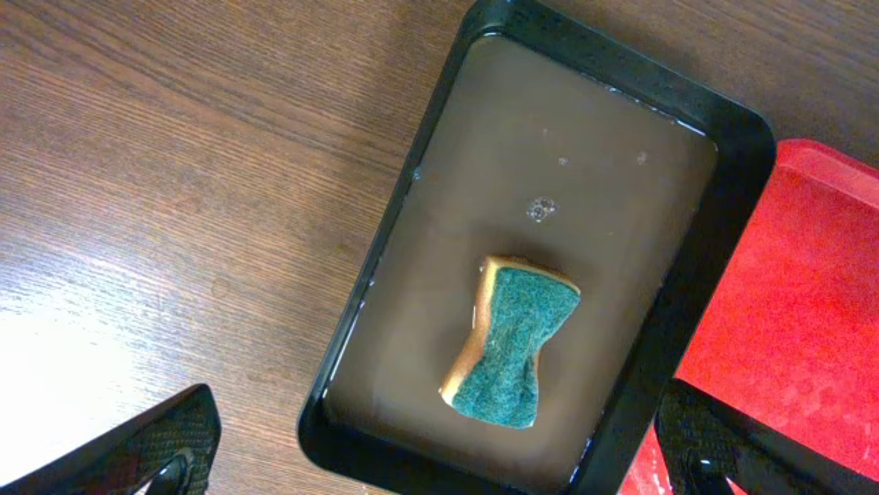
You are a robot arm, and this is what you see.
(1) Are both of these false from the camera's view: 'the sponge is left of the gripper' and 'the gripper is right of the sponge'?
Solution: yes
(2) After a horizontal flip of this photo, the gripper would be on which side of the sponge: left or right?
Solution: right
